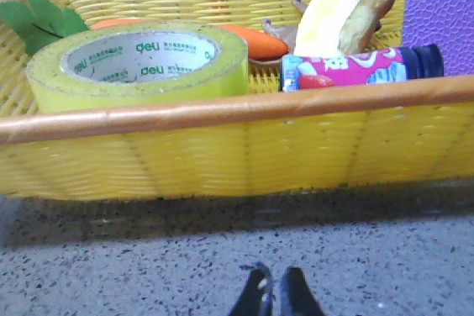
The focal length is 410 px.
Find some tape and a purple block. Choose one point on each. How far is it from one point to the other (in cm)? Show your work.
Tape: pixel (139, 67), depth ≈ 26.2 cm
Purple block: pixel (454, 30), depth ≈ 26.3 cm
Difference in the image plane ≈ 20.1 cm
Depth difference = 26.3 − 26.2 = 0.1 cm
Straight-line distance = √(difference in the image plane² + depth difference²) = √(20.1² + 0.1²) = 20.1 cm
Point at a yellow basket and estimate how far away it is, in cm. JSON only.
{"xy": [251, 151], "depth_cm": 16.3}
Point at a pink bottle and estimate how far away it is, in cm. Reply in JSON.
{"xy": [361, 67], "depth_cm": 20.7}
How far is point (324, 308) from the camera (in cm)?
15.9
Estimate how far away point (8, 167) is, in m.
0.161
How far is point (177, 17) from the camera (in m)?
0.371
